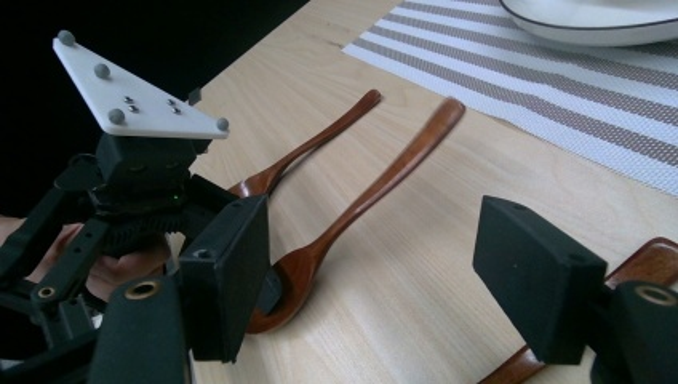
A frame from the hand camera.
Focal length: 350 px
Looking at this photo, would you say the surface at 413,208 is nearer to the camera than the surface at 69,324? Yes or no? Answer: No
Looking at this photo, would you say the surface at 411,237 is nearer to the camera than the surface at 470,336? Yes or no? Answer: No
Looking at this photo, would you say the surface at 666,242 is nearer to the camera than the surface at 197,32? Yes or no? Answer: Yes
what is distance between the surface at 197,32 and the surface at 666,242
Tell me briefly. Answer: I'd say 69.8 cm.
